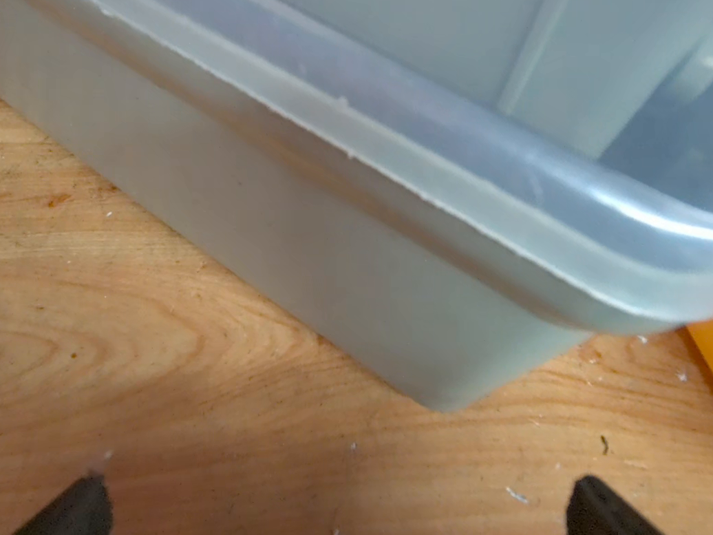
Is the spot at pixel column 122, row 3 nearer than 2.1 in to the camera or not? no
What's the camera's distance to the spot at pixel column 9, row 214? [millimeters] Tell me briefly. The spot at pixel column 9, row 214 has a depth from the camera of 183 mm.
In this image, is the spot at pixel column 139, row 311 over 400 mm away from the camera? no
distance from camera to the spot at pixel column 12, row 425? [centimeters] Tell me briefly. The spot at pixel column 12, row 425 appears at a camera distance of 14.4 cm.
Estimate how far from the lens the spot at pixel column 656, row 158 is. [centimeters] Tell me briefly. The camera is separated from the spot at pixel column 656, row 158 by 7.9 cm.
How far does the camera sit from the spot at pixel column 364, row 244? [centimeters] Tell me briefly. The spot at pixel column 364, row 244 is at a depth of 10.7 cm.
